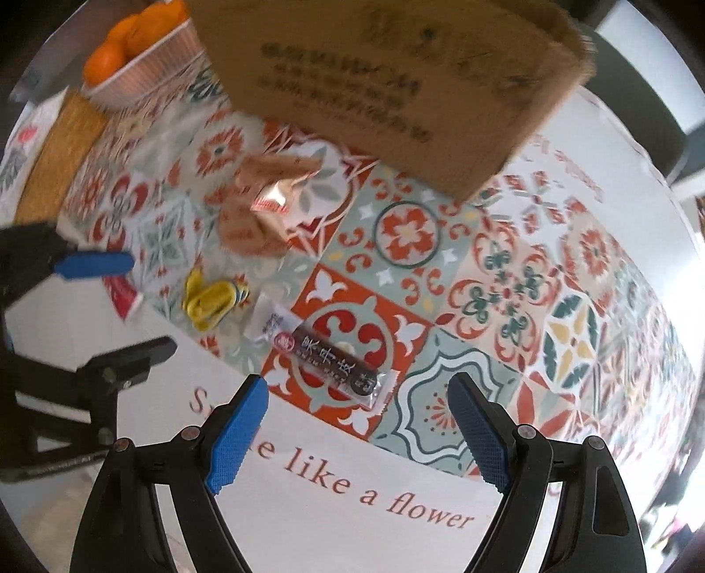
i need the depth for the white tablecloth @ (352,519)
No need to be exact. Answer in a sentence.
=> The distance between the lens and the white tablecloth @ (352,519) is 7 in.
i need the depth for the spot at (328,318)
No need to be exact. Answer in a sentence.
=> The distance between the lens and the spot at (328,318) is 7 in.
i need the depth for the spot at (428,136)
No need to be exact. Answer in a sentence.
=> The distance between the lens and the spot at (428,136) is 5 in.
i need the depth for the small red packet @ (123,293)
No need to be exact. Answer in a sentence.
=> The distance between the lens and the small red packet @ (123,293) is 7 in.
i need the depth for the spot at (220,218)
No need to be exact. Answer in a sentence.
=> The distance between the lens and the spot at (220,218) is 7 in.
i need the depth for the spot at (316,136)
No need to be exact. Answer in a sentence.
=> The distance between the lens and the spot at (316,136) is 8 in.
